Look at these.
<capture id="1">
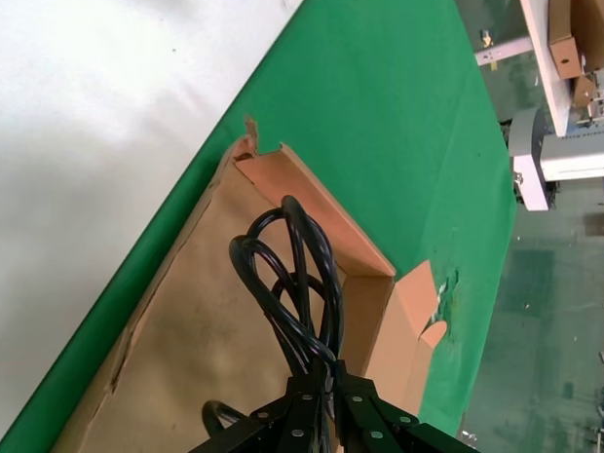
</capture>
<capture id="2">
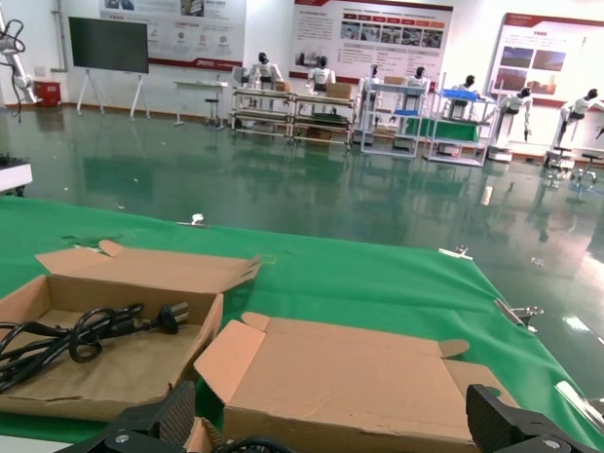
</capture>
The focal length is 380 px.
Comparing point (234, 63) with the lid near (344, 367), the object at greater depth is point (234, 63).
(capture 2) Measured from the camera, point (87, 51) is 6.110 m away.
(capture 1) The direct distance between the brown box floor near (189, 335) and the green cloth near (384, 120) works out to 0.319 m.
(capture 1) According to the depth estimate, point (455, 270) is 0.579 m from the camera.
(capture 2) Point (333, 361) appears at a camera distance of 0.442 m.
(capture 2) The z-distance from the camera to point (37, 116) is 6.198 m.
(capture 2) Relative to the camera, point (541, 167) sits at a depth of 6.472 m.
